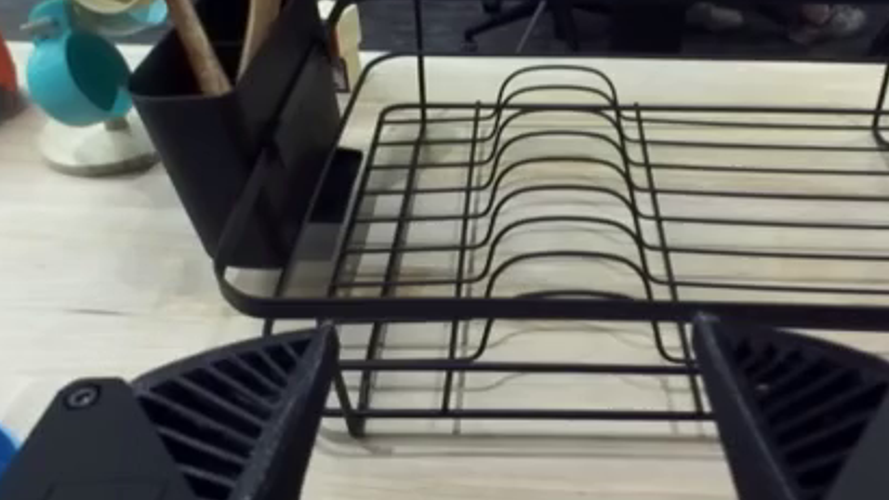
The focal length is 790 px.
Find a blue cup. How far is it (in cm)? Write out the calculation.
Pixel: (74, 70)
Opposite edges: (29, 61), (124, 61)
Apparent size = 124 - 29 = 95 px
Real size ≈ 5.5 cm
Distance = focal length · real size / apparent size = 790 · 5.5 / 95 = 45.7 cm
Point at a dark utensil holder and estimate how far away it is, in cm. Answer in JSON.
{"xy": [275, 120], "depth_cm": 37.3}
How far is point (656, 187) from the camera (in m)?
0.500
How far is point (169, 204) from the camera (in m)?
0.489
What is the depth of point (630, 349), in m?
0.392
